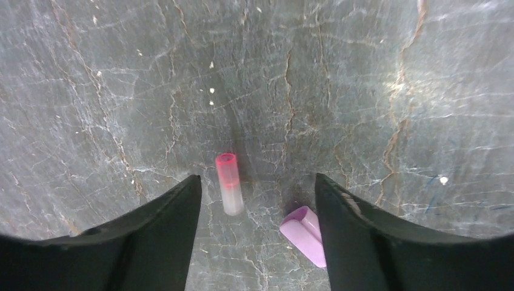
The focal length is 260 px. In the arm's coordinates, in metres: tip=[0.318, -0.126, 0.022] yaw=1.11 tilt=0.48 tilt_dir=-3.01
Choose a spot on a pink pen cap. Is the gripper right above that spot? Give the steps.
Pink pen cap: at (225, 160)
Spot straight below the gripper: (263, 167)
Gap right in the image ≈ -0.021 m
Gap up in the image ≈ 0.006 m
Image right, in the arm's axes = (cos(yaw), sin(yaw)) = (cos(1.11), sin(1.11)) = (0.445, 0.896)
Image up, in the arm's axes = (-sin(yaw), cos(yaw)) = (-0.896, 0.445)
Move = gap right × image right + gap up × image up = -0.021 × (0.445, 0.896) + 0.006 × (-0.896, 0.445) = (-0.015, -0.016) m
Target = tip + move = (0.318, -0.126) + (-0.015, -0.016) = (0.303, -0.142) m
Distance to move = √((-0.015)² + (-0.016)²) = 0.022 m
Lined up (within 0.02 m)? 0.022 ≥ 0.02, so no
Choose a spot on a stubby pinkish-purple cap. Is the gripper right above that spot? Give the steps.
Stubby pinkish-purple cap: at (300, 224)
Spot straight below the gripper: (263, 167)
Gap right in the image ≈ 0.027 m
Gap up in the image ≈ -0.025 m
Image right, in the arm's axes = (cos(yaw), sin(yaw)) = (cos(1.11), sin(1.11)) = (0.445, 0.896)
Image up, in the arm's axes = (-sin(yaw), cos(yaw)) = (-0.896, 0.445)
Move = gap right × image right + gap up × image up = 0.027 × (0.445, 0.896) + (-0.025) × (-0.896, 0.445) = (0.034, 0.013) m
Target = tip + move = (0.318, -0.126) + (0.034, 0.013) = (0.352, -0.113) m
Distance to move = √(0.034² + 0.013²) = 0.036 m
Lined up (within 0.02 m)? 0.036 ≥ 0.02, so no
